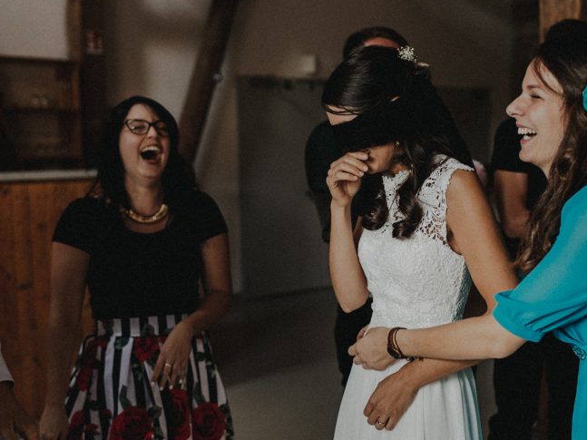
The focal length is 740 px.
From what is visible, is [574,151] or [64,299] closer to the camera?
[574,151]

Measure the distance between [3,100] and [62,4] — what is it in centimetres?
94

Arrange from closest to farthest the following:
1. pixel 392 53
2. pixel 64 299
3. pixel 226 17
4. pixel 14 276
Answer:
pixel 392 53 → pixel 64 299 → pixel 14 276 → pixel 226 17

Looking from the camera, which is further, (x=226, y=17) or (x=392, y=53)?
(x=226, y=17)

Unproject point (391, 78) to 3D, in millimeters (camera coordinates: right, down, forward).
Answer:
(223, -320, 1684)

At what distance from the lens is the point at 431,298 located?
5.69 feet

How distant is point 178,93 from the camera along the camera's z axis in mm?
6953

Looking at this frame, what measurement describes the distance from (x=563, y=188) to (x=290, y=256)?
21.2ft

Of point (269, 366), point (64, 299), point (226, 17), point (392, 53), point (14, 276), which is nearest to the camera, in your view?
point (392, 53)

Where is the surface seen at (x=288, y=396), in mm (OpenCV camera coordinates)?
(-33, 1113, 4686)

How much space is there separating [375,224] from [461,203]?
0.26 m

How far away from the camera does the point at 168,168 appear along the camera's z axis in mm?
2421

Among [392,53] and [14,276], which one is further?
[14,276]

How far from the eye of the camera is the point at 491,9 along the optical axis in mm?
9677

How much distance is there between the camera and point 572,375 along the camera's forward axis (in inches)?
98.6

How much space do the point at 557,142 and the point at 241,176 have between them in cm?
616

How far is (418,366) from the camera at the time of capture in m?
1.63

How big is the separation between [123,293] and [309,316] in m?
4.77

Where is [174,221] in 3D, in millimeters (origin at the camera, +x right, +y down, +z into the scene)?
(-369, 6, 2350)

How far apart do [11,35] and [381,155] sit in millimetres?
5047

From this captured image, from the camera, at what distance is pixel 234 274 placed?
7470 millimetres

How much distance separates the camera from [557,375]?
8.34ft

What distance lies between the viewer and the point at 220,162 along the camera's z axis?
24.0 feet
